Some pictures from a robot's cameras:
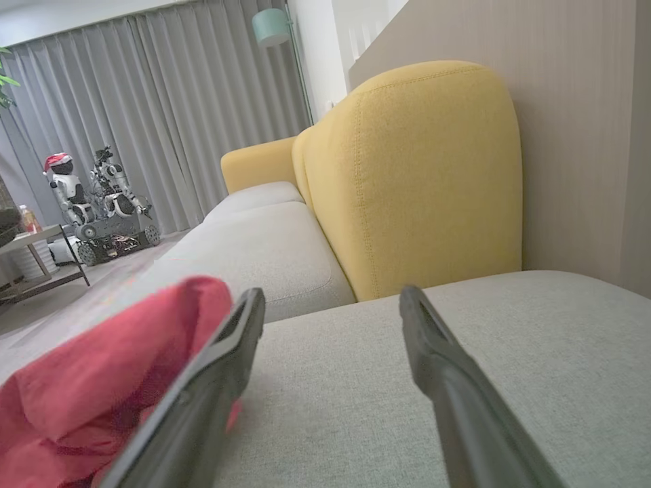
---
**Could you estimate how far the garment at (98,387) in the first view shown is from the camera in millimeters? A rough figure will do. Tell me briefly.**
That's 212 millimetres.

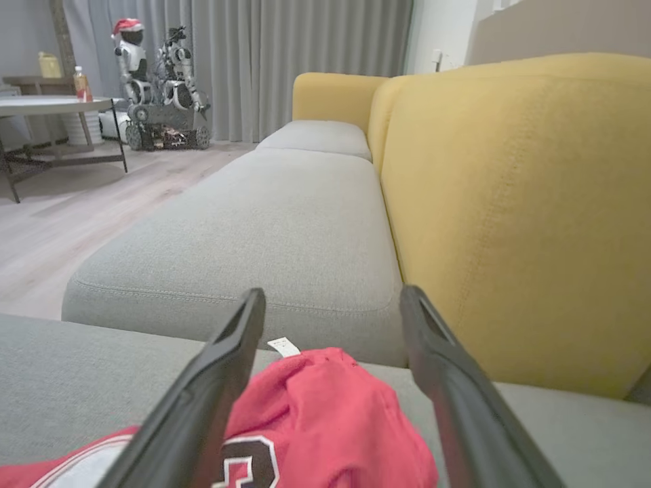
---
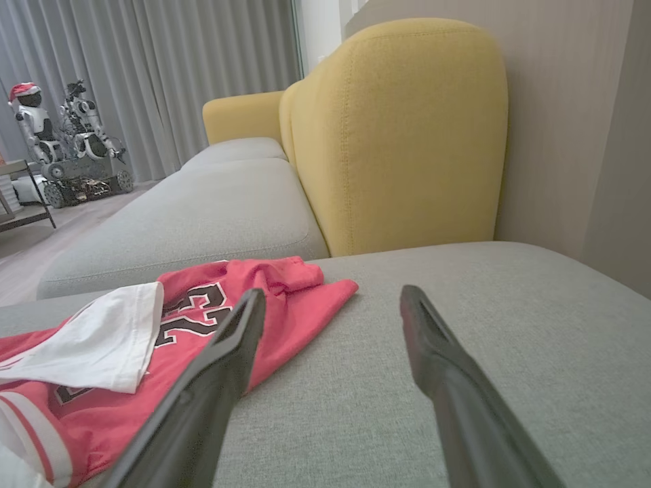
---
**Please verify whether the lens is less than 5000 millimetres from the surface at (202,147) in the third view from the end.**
Yes

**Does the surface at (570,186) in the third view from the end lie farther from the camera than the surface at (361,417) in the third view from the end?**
Yes

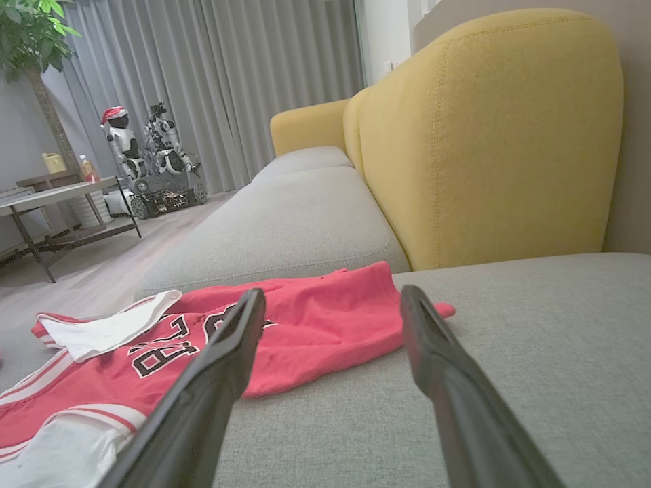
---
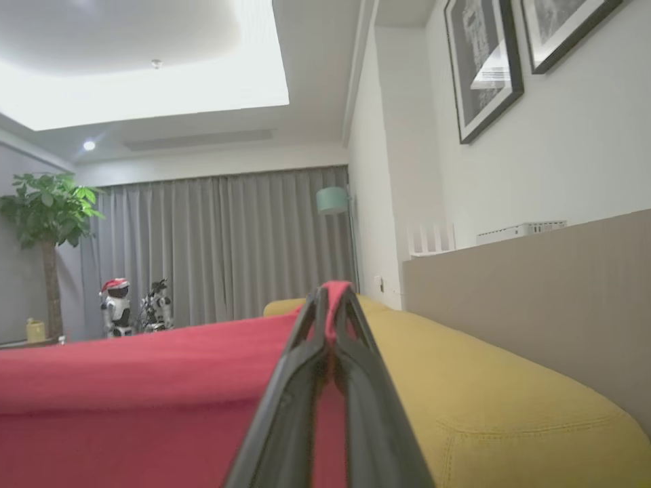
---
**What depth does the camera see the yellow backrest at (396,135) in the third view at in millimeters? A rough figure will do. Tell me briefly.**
Roughly 532 millimetres from the viewpoint.

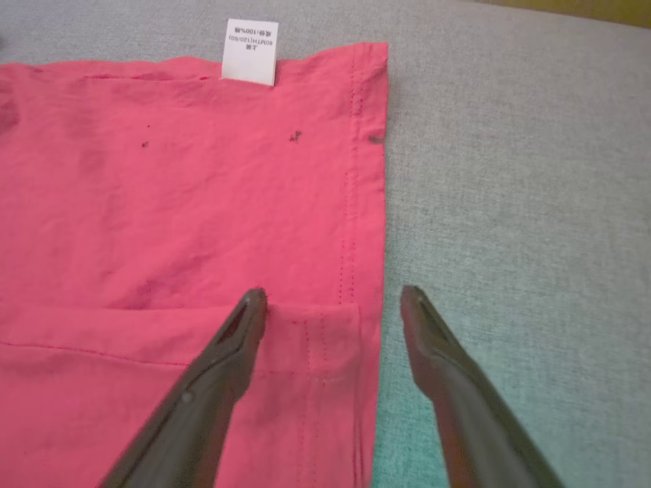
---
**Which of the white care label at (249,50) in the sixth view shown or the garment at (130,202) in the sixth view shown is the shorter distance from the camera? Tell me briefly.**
The garment, it seems.

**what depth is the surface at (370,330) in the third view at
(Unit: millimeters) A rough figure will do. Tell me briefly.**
Estimated at 288 millimetres.

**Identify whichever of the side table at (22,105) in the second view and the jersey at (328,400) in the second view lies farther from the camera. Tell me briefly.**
The farther one is the side table.

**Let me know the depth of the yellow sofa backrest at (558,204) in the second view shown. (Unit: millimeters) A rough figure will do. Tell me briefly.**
Approximately 336 millimetres.

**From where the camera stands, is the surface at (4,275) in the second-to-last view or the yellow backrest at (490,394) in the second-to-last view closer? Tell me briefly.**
The yellow backrest at (490,394) in the second-to-last view.

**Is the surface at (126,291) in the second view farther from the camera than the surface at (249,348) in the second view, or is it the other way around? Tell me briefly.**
The surface at (126,291) in the second view is further.

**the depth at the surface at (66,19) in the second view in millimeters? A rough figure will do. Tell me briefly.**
The surface at (66,19) in the second view sits about 2864 millimetres away.

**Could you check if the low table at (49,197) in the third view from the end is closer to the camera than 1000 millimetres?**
No

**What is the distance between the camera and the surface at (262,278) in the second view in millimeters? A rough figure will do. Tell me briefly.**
Estimated at 513 millimetres.

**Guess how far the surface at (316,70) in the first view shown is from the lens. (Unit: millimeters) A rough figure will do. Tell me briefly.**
I'd estimate 2596 millimetres.

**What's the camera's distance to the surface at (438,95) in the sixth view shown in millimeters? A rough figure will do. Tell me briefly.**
I'd say 179 millimetres.

